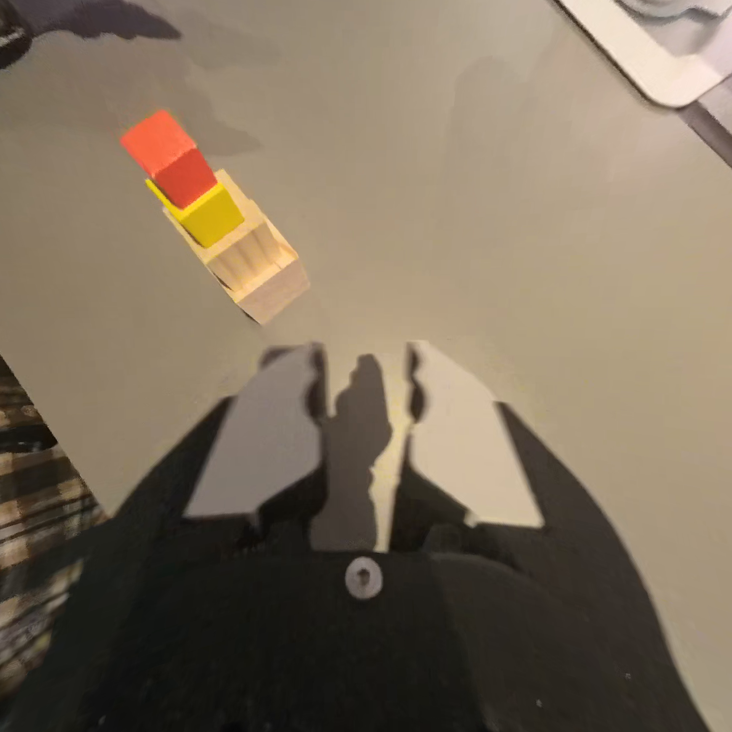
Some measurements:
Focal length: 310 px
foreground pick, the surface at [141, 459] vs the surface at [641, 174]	the surface at [141, 459]
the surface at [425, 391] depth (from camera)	96mm
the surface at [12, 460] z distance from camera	246mm
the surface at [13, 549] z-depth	231mm
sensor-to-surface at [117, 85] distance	267mm
